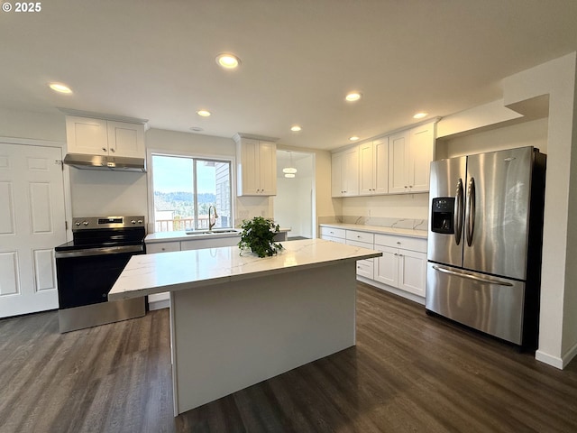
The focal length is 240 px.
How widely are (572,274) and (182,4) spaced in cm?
337

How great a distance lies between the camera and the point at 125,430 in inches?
55.4

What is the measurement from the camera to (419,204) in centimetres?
369

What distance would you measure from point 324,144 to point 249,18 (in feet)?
10.5

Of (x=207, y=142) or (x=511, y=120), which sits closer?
(x=511, y=120)

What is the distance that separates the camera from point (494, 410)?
1529 millimetres

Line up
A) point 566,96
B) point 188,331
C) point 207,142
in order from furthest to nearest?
point 207,142 → point 566,96 → point 188,331

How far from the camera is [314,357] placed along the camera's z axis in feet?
6.73

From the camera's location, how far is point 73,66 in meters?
1.88

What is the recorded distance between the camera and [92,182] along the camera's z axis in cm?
315

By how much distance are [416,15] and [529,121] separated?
7.20 feet

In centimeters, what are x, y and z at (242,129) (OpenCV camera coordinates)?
(-67, -126, 350)

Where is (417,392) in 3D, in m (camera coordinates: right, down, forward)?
(0.90, 1.23, 1.69)

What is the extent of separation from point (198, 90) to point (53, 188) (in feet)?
7.70

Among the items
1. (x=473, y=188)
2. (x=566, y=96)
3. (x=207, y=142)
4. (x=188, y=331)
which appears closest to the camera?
(x=188, y=331)

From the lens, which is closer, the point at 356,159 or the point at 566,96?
the point at 566,96

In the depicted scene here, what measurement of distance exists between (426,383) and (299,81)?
8.60ft

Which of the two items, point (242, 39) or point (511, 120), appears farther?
point (511, 120)

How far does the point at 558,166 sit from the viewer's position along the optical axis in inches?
74.0

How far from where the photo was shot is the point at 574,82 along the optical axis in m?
1.79

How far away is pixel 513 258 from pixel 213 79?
309cm

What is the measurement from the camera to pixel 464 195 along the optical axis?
245 centimetres

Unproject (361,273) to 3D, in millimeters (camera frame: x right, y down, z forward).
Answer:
(1221, 963, 4059)
